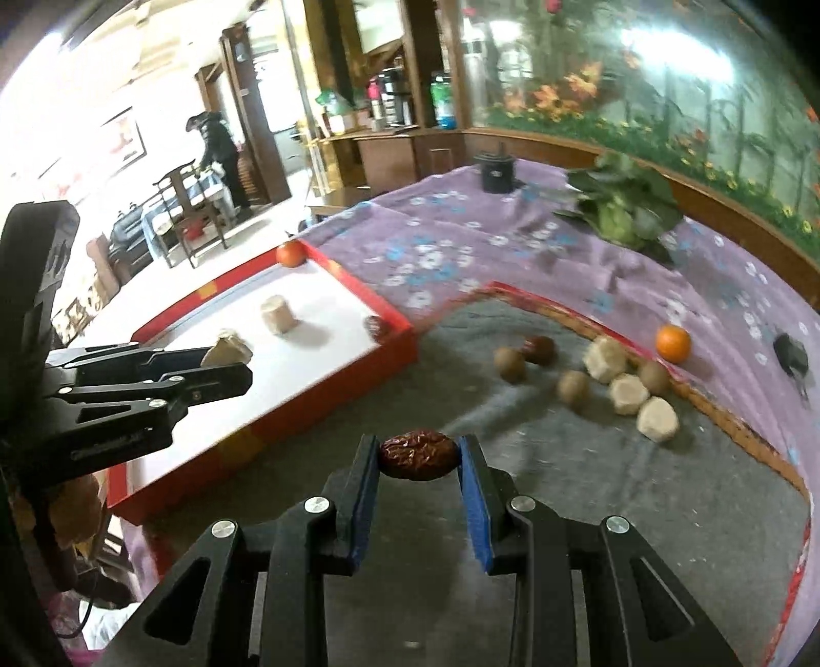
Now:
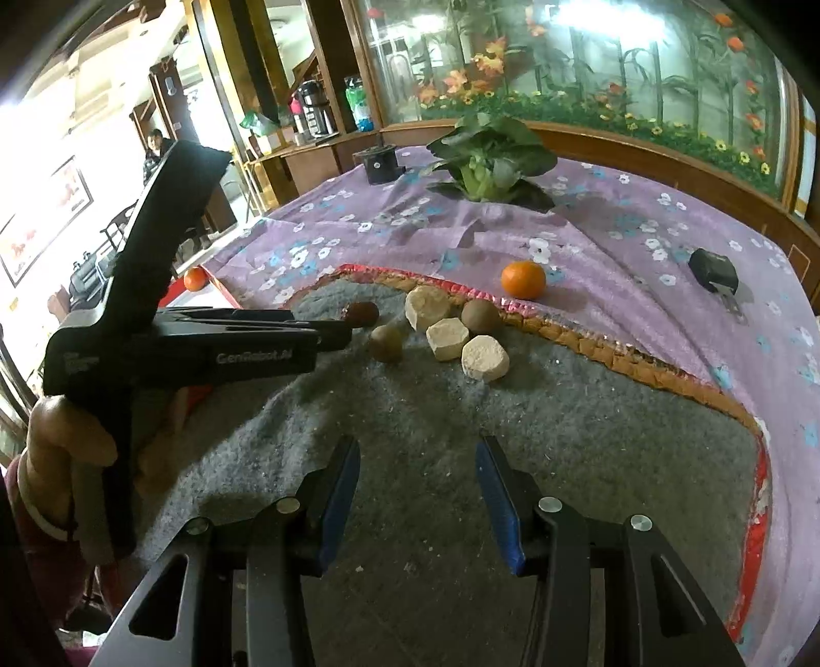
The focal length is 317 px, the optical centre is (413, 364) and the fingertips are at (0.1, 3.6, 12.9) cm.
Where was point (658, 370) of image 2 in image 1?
[760, 446]
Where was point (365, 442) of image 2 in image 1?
[558, 490]
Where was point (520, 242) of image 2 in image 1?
[658, 300]
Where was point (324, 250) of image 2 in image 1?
[463, 258]
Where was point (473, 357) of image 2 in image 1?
[654, 419]
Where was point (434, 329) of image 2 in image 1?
[620, 384]
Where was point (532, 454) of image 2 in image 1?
[685, 509]
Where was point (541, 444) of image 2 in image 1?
[690, 501]
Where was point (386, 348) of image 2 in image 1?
[575, 394]
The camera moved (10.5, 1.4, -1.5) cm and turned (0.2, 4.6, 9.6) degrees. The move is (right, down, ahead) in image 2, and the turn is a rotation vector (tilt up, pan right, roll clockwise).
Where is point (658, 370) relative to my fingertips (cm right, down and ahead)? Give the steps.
Same point in image 1: (760, 446)
Lens distortion: too large to triangulate
Depth ~ 15.2 cm
Right of the camera ~ 15.1 cm
Down from the camera ~ 0.4 cm
Offset = (right, down, depth) - fingertips = (15.1, 0.4, 15.2) - (0.1, 3.6, 12.9) = (15.0, -3.2, 2.3) cm
Would closing now pinch that exact spot? no
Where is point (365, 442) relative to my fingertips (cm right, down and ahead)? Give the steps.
Same point in image 1: (558, 490)
Lens distortion: too large to triangulate
Depth ~ 17.1 cm
Right of the camera = (x - centre x) * depth / focal length = (365 - 413) * 17.1 / 317 = -2.6 cm
Down from the camera = (y - centre y) * depth / focal length = (442 - 364) * 17.1 / 317 = 4.2 cm
Offset = (right, down, depth) - fingertips = (-2.6, 4.2, 17.1) - (0.1, 3.6, 12.9) = (-2.7, 0.6, 4.2) cm
Would closing now pinch that exact spot? no
